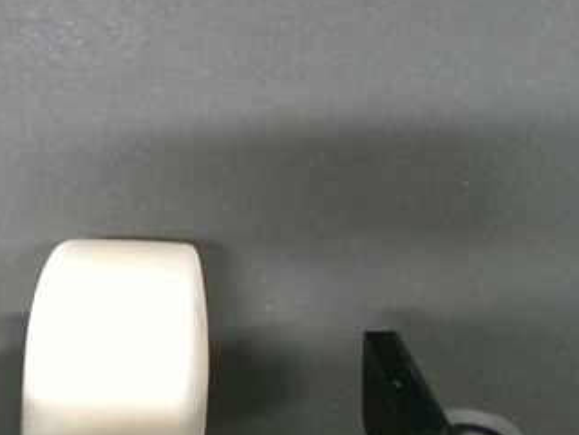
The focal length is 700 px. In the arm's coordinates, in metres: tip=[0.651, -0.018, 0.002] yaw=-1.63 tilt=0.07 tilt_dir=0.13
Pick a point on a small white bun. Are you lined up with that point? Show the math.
Small white bun: pixel (116, 381)
Spot straight below the gripper: (169, 382)
Error right in the picture ~ -0.008 m
Error up in the picture ~ 0.012 m
Picture right, in the arm's axes = (cos(yaw), sin(yaw)) = (cos(-1.63), sin(-1.63)) = (-0.059, -0.998)
Picture up, in the arm's axes = (-sin(yaw), cos(yaw)) = (0.998, -0.059)
Move = error right * picture right + error up * picture up = -0.008 * (-0.059, -0.998) + 0.012 * (0.998, -0.059) = (0.012, 0.007) m
New position = tip + move = (0.651, -0.018) + (0.012, 0.007) = (0.663, -0.011) m
Length of the move = sqrt(0.012**2 + 0.007**2) = 0.014 m
Lined up (within 0.02 m)? 0.014 < 0.02, so yes
